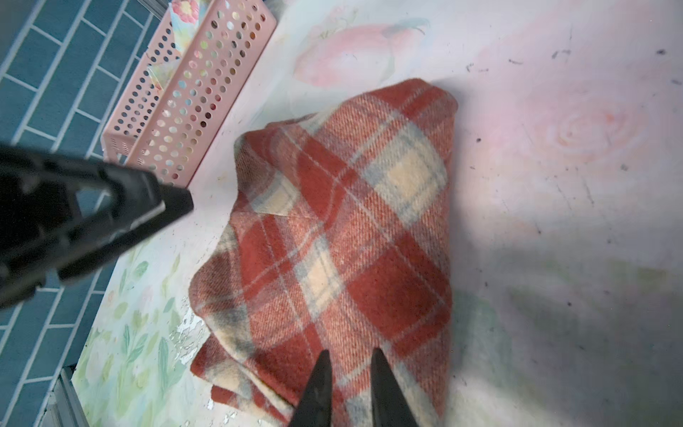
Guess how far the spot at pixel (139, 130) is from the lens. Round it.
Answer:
51 cm
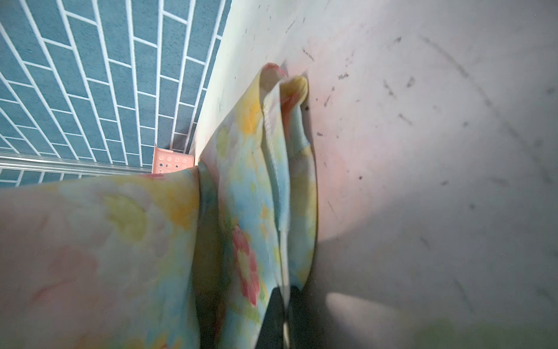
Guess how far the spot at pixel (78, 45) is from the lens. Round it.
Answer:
36 cm
